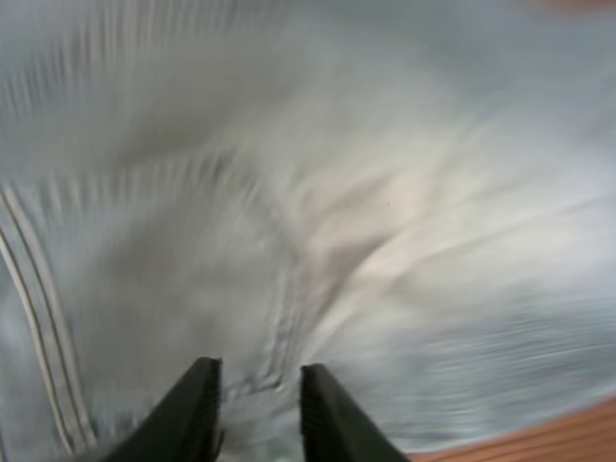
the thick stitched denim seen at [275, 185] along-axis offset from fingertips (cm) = 13
